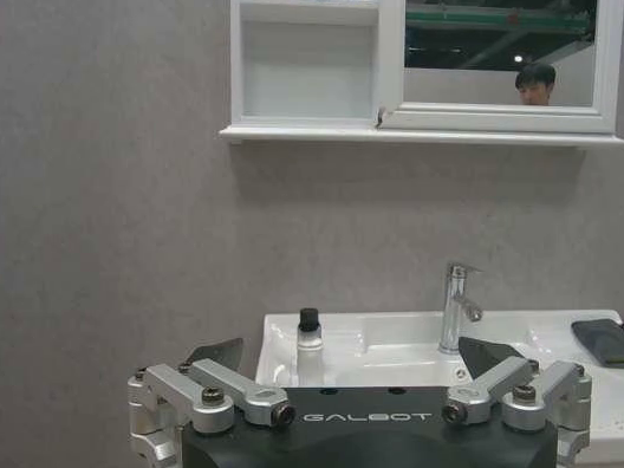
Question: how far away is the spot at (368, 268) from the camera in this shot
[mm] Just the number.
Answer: 1004

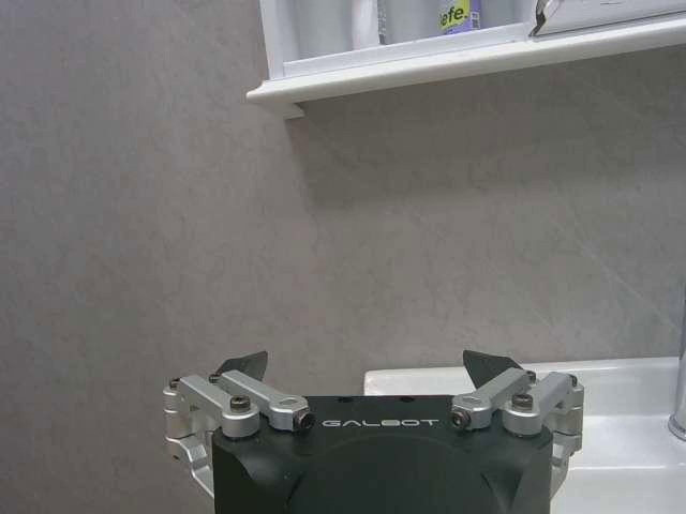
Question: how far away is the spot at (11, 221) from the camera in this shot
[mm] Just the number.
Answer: 662

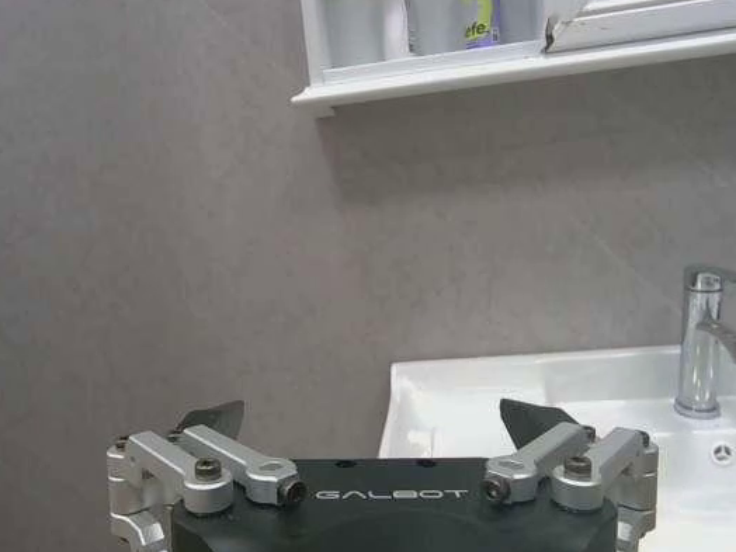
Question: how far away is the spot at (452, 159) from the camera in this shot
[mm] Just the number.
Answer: 758

